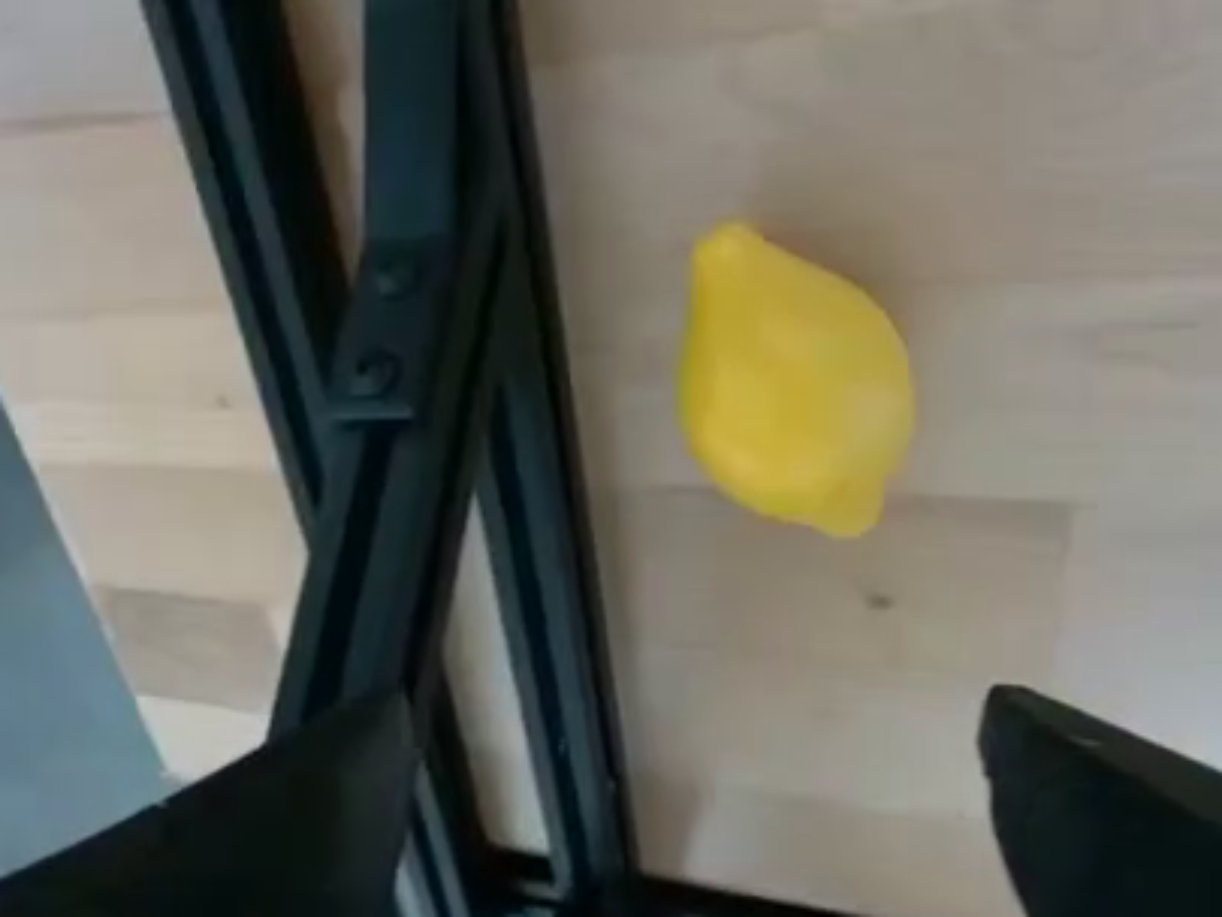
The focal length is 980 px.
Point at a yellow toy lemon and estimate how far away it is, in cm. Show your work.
Location: (798, 384)
Edges: (782, 520), (810, 262)
Size in pixels = √((810 − 782)² + (520 − 262)²) = 260 px
True size ≈ 4.8 cm
Depth = focal length × true size / size in pixels = 980 × 4.8 / 260 = 18.1 cm
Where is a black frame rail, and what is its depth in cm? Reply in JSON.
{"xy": [423, 363], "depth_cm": 16.7}
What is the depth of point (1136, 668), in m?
0.21
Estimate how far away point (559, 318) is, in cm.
21.6
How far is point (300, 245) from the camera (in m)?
0.21
